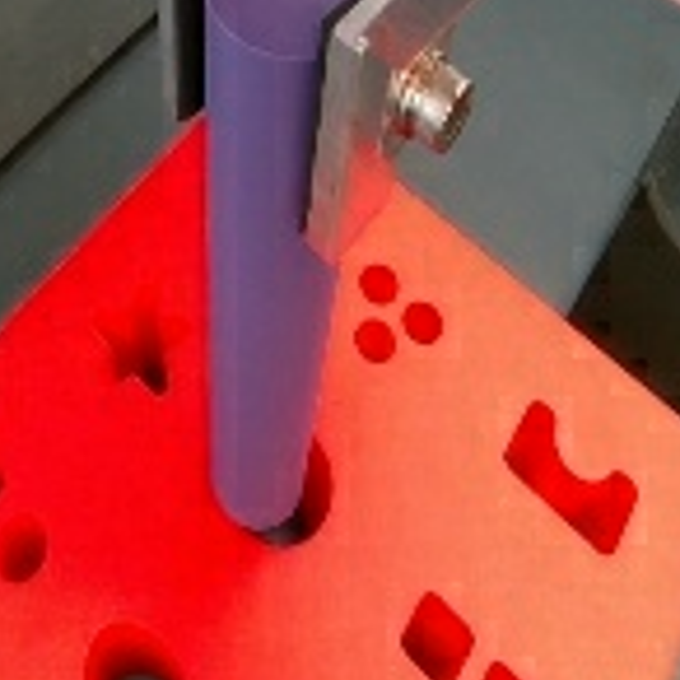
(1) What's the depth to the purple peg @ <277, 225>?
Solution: 14.5 cm
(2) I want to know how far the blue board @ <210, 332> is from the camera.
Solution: I can't answer that: there isn't a blue board in the photo.
